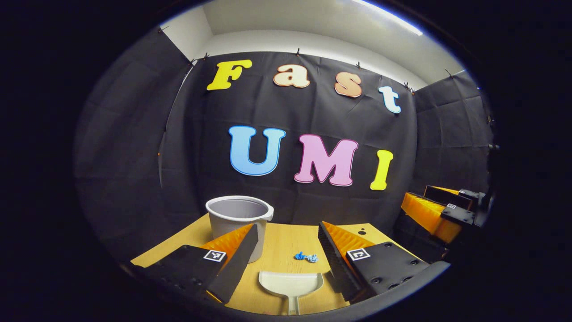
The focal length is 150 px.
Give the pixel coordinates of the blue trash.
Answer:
(300, 257)

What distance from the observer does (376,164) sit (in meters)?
0.71

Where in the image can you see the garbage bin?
(239,219)

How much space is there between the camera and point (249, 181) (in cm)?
75.2

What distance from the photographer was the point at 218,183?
2.503 feet

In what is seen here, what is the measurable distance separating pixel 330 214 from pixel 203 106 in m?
1.07

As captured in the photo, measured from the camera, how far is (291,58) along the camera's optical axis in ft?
2.19

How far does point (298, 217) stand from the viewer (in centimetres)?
76.6

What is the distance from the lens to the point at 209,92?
70.8cm

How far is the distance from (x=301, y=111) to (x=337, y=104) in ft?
0.69

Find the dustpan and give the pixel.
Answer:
[291,286]

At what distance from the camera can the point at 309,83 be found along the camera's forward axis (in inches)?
27.00

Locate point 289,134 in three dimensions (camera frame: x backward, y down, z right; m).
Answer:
(-0.718, -0.171, 0.021)

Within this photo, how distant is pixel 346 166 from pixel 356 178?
0.344 ft

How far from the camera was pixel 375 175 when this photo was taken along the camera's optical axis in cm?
71.9

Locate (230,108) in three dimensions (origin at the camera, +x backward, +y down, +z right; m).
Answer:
(-0.714, -0.359, -0.309)

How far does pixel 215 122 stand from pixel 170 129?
393 millimetres
